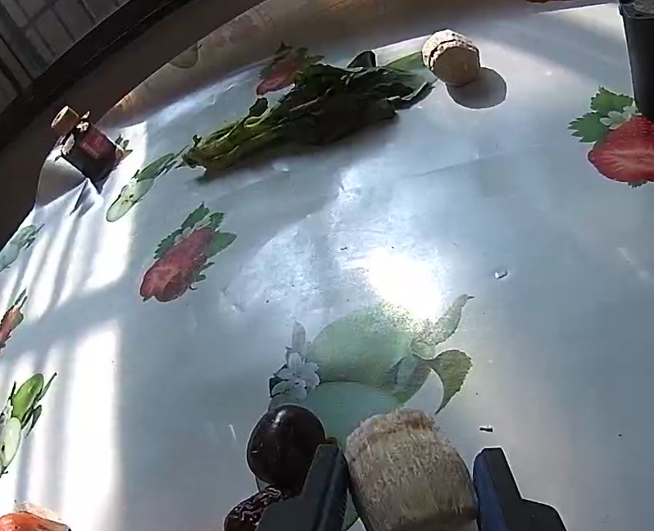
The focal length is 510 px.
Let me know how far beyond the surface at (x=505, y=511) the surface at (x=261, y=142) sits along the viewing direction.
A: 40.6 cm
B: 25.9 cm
B
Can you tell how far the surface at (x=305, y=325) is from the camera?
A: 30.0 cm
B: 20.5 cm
B
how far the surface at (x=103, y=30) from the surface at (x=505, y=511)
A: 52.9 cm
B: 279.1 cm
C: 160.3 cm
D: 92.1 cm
C
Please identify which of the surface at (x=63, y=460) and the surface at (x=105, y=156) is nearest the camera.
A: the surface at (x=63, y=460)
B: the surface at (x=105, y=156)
A
